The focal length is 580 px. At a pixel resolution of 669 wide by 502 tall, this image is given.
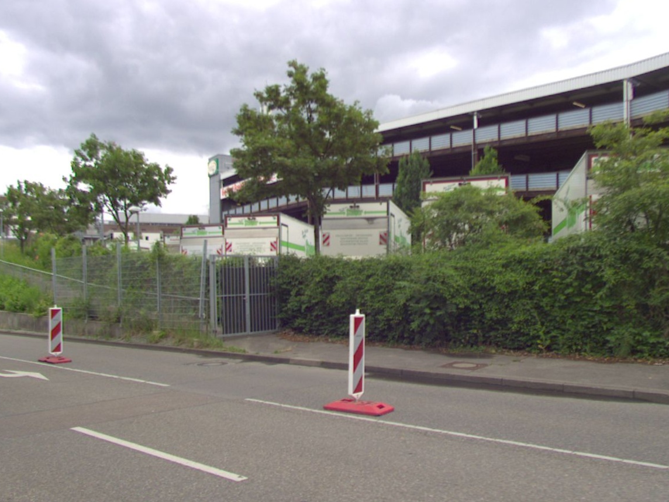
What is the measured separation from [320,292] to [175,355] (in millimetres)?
4226

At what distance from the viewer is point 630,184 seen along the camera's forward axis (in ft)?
38.8

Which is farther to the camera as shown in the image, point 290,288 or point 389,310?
point 290,288

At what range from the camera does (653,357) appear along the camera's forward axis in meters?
10.8

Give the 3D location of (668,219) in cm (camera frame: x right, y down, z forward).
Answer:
(640, -58, 1138)

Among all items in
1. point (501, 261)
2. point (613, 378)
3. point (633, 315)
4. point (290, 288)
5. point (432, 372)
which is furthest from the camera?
point (290, 288)

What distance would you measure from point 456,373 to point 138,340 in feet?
35.2

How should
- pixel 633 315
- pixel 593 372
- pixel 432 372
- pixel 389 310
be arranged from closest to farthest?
pixel 593 372 < pixel 432 372 < pixel 633 315 < pixel 389 310

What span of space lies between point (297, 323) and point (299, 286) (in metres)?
1.07

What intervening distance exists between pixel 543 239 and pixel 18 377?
11815mm

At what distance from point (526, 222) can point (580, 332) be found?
3.45 metres

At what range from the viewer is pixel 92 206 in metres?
29.4

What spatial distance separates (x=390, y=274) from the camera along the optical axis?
47.1ft

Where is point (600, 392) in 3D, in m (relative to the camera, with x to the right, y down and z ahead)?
(3.97, 2.06, 8.70)

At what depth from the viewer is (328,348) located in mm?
13707

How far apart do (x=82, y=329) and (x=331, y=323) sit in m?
10.2

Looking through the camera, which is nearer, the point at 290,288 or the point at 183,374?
the point at 183,374

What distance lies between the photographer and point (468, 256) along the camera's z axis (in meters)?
13.3

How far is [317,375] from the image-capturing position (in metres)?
10.6

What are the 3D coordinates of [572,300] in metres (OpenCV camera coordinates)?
(4.89, 1.00, 12.08)

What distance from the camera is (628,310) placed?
11432 mm

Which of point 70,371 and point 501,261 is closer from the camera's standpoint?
point 70,371

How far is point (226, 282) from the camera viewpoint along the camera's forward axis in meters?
15.9
